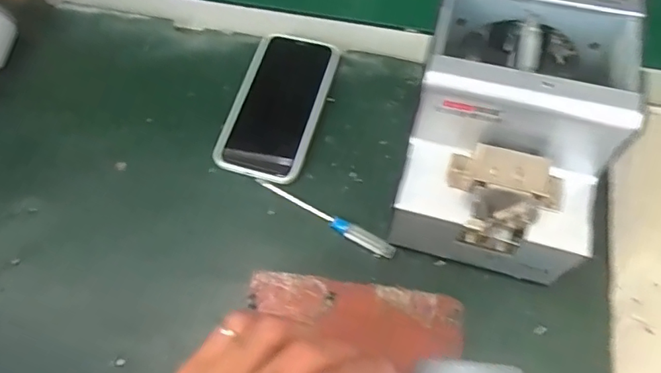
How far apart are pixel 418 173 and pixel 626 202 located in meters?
0.191

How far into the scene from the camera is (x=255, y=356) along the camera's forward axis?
274 millimetres

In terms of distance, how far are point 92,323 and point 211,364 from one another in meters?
0.298

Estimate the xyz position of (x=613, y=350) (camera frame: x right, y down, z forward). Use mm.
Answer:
(197, 113, 386)

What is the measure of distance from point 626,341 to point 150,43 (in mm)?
467

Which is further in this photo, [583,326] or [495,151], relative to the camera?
[583,326]

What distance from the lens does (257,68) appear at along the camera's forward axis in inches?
19.28

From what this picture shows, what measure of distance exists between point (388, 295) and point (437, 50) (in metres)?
0.166

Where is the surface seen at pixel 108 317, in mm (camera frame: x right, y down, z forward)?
(-223, 129, 533)

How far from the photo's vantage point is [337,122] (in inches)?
18.67

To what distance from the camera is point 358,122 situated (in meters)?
0.475

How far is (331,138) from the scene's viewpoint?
0.466m

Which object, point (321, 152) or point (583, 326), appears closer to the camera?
point (583, 326)

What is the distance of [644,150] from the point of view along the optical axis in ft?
1.470

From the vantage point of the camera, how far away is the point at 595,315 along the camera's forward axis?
397mm

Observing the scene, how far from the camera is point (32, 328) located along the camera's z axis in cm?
47.8

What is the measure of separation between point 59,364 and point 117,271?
0.336ft

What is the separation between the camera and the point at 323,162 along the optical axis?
1.497ft

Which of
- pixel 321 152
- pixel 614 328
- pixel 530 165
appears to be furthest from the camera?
pixel 321 152

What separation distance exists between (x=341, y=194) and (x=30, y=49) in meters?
0.343

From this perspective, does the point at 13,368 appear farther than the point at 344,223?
Yes

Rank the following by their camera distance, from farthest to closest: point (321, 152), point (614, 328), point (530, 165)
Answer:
point (321, 152) > point (614, 328) > point (530, 165)

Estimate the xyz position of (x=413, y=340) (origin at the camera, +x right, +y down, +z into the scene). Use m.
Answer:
(0.054, 0.099, 0.355)
